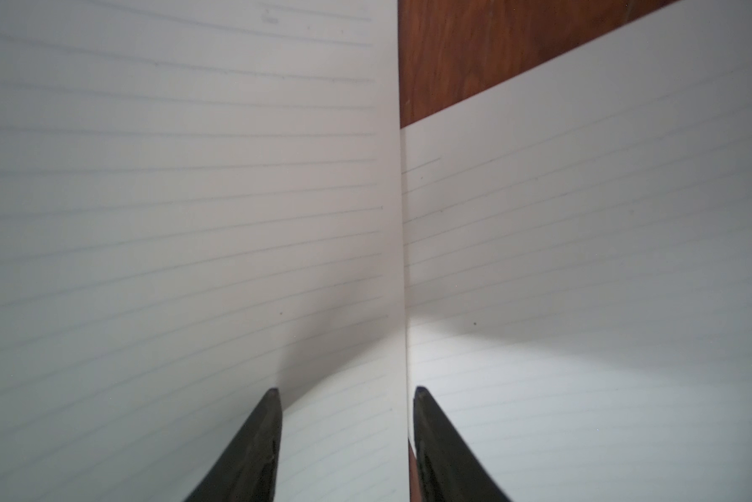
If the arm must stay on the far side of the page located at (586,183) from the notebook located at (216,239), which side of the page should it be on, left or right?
Right
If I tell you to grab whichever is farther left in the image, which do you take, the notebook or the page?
The notebook
